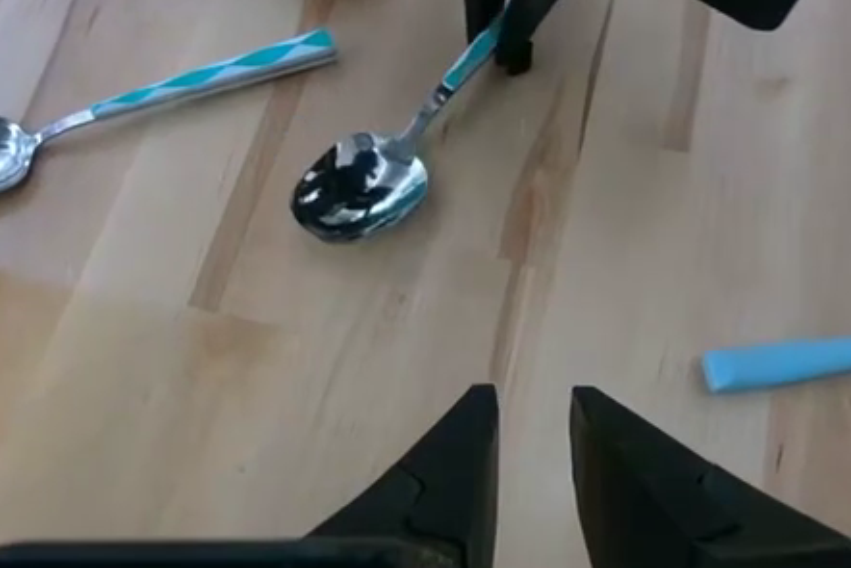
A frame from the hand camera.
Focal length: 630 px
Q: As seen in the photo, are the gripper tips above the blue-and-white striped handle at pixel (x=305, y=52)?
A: no
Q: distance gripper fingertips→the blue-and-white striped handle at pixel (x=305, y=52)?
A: 206 millimeters
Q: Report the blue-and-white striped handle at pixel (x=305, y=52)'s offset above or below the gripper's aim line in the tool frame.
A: up 65 millimeters
